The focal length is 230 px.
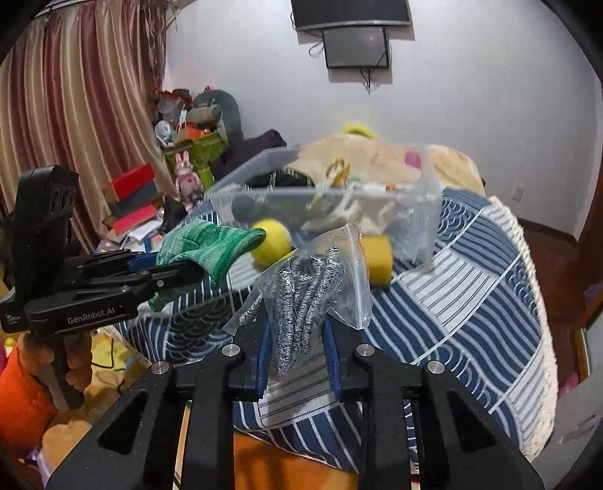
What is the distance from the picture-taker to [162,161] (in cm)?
150.9

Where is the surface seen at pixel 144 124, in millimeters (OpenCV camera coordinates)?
(-1165, -981, 1339)

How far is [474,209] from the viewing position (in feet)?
0.709

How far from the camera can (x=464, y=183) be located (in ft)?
1.867

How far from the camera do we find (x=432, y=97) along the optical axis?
3.304ft

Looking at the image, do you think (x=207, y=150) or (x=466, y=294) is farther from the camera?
(x=207, y=150)

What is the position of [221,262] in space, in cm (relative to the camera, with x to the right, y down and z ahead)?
(-4.8, 0.8, 14.9)

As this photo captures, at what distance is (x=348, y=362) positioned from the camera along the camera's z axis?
7.4 cm

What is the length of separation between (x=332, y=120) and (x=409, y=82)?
593 mm

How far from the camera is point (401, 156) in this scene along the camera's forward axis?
66.0 centimetres

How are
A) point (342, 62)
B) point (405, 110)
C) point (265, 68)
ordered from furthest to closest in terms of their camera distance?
point (265, 68) > point (405, 110) > point (342, 62)

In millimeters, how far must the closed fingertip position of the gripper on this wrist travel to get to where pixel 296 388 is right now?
55

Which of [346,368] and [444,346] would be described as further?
[444,346]

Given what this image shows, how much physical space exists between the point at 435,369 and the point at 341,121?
161.6 centimetres

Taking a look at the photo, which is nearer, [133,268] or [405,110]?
[133,268]

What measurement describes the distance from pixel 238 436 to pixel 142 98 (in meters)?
2.187

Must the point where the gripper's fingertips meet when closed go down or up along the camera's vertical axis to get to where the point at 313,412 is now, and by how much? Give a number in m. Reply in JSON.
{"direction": "down", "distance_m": 0.062}

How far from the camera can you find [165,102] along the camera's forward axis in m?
1.465

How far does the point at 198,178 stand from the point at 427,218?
111.5cm

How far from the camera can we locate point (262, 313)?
103mm

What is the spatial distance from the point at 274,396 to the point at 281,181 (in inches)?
8.45

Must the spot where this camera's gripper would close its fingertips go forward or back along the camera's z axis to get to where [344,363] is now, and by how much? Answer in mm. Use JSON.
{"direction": "back", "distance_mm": 56}

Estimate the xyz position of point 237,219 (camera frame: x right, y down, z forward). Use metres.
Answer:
(-0.066, -0.036, 0.264)

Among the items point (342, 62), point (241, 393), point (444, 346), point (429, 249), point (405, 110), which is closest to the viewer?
point (241, 393)

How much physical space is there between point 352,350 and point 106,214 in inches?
71.72

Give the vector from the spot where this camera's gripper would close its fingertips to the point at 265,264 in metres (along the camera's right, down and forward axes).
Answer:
(-0.030, -0.023, 0.098)

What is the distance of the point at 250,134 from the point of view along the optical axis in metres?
1.677
